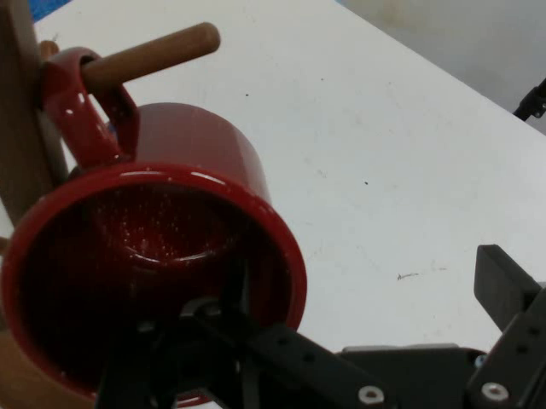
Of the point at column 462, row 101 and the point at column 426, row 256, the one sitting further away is the point at column 462, row 101.
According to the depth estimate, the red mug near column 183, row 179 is 14.8 centimeters from the camera.
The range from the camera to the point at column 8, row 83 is 15.5 centimeters.
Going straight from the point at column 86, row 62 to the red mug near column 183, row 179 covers 5.7 centimeters.
